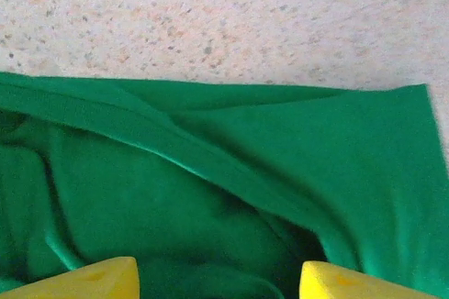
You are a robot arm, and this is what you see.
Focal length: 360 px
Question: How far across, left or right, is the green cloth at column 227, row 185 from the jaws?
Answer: right by 0.3 centimetres

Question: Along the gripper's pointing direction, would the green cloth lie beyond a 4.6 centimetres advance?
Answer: yes

